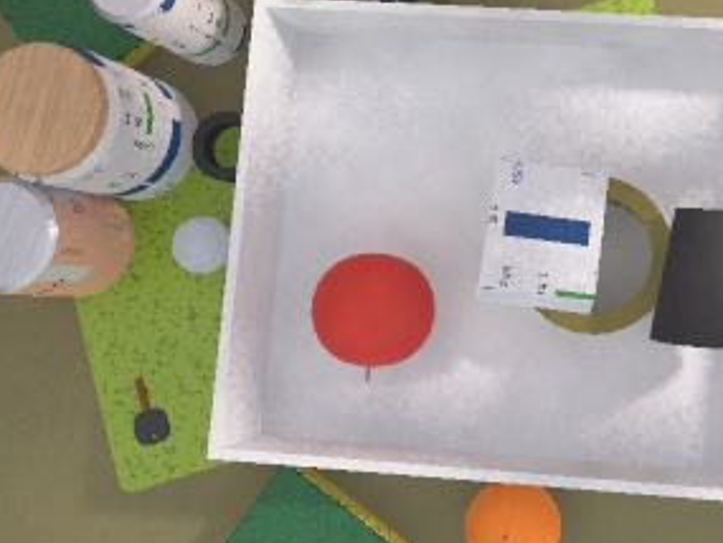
Prompt: distance camera the can at (166, 3)
Use cm.
Response: 72.4 cm

Prompt: Measure how far the can at (166, 3) and the ball at (201, 244) are from each other. Use cm.
Response: 16.9 cm

Prompt: Give the depth of point (26, 3) relative to the camera. Use cm.
Response: 86.1 cm

Prompt: Tell me the distance from the viewpoint to the ball at (201, 244). Use cm.
Response: 80.6 cm

Prompt: what is distance of point (97, 31) to the camera
Use cm.
Response: 84.6 cm

Prompt: Compute the depth of point (191, 232) in camera coordinates. Use cm.
Response: 80.9 cm

Prompt: Looking at this photo, what's the depth of point (561, 125)? Use cm.
Response: 77.5 cm

